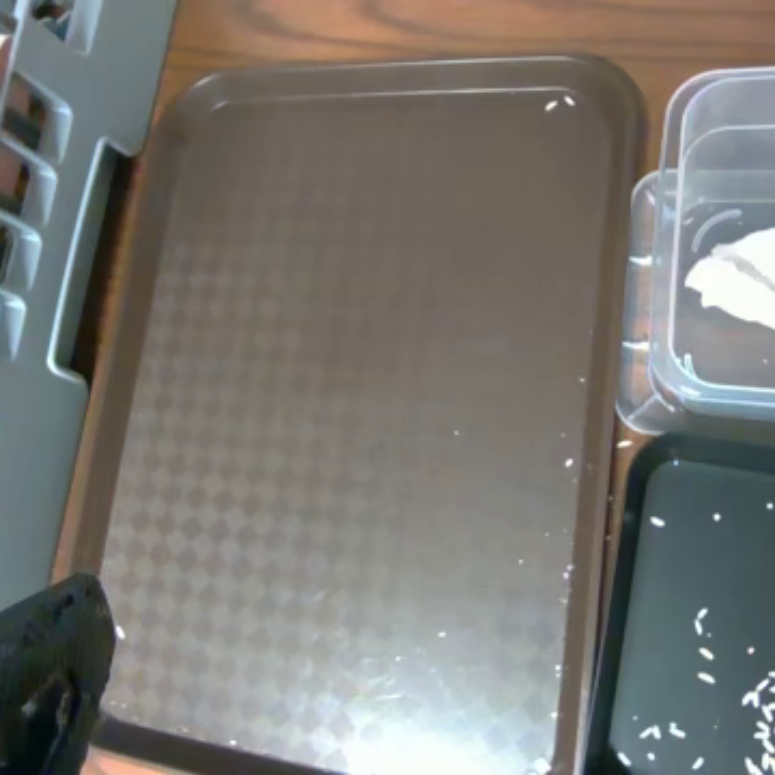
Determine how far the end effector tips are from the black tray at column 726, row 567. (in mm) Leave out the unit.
275

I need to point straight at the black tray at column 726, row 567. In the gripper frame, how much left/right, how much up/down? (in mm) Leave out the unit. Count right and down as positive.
[132, 145]

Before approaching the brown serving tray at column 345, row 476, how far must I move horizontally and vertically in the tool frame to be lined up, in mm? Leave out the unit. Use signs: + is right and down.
[-57, 134]

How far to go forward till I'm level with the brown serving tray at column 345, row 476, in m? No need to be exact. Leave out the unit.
0.26

